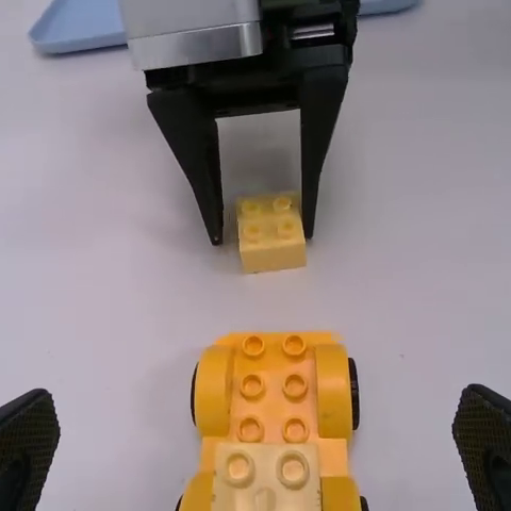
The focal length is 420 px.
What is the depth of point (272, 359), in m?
0.16
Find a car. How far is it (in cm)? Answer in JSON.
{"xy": [275, 407], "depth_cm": 15.1}
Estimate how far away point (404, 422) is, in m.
0.16
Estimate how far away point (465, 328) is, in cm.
18.3
